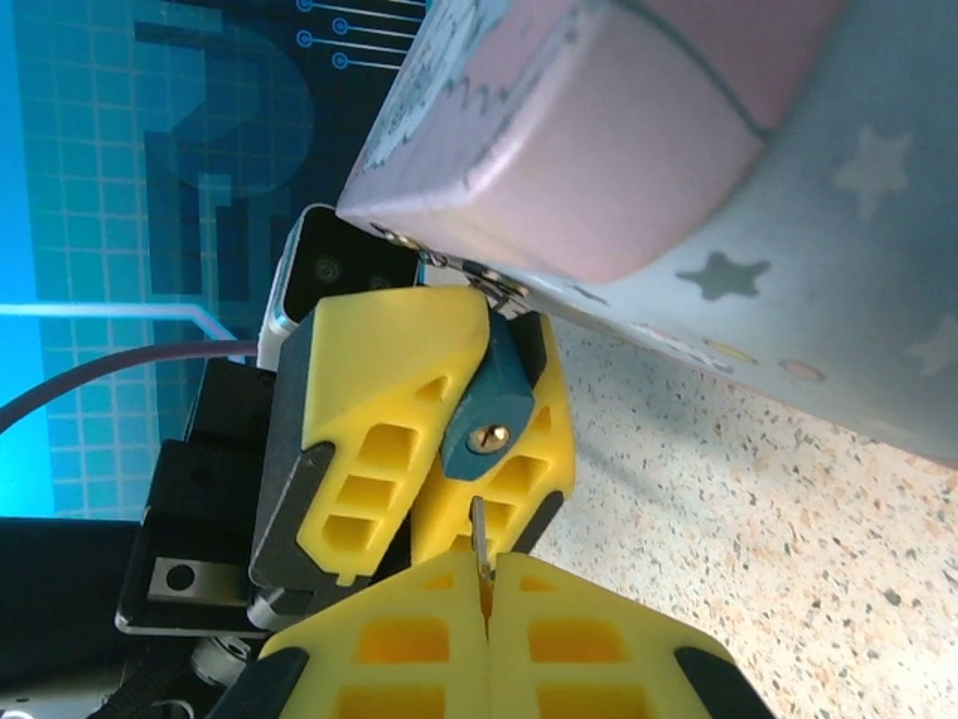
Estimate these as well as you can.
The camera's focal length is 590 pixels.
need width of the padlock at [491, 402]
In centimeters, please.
1.2 cm.
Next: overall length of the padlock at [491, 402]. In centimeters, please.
2.8 cm.
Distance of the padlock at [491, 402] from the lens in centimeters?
10.3 cm.
